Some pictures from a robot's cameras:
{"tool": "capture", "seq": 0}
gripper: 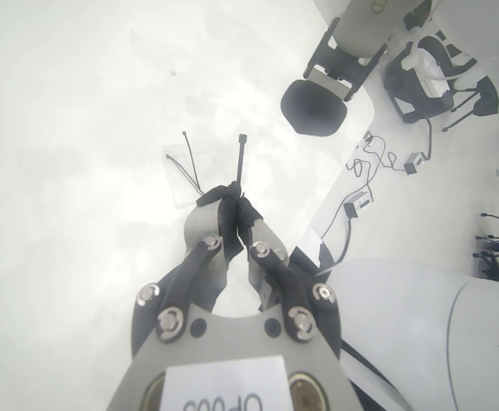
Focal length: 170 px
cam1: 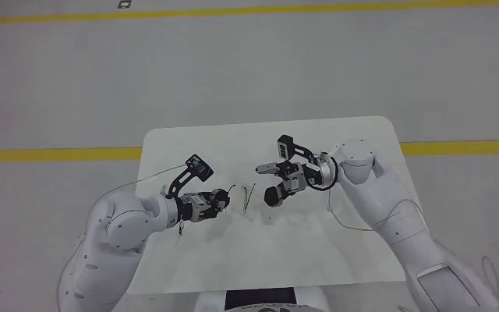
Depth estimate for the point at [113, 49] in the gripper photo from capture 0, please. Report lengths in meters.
0.278 metres
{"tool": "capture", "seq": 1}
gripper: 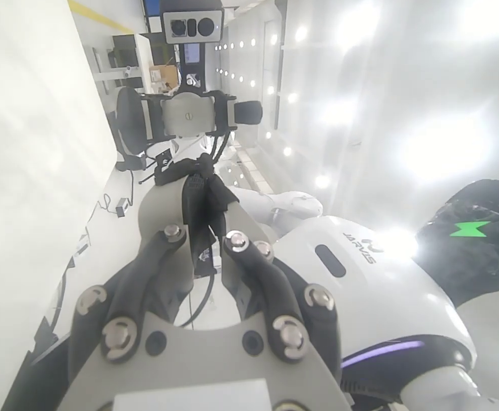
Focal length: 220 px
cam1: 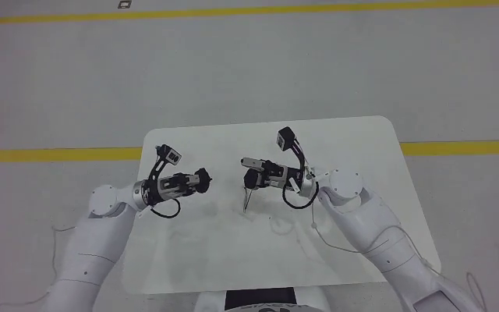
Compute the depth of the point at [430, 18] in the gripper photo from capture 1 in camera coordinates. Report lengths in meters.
3.169 metres
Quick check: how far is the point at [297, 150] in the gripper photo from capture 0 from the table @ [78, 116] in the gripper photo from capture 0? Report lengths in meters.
0.408 metres
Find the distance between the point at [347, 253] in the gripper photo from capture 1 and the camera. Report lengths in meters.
0.437 metres
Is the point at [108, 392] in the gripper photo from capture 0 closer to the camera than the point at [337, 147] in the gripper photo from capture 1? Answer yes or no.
yes
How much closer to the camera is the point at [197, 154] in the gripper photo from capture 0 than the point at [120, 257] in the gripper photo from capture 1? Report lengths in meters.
1.930 metres
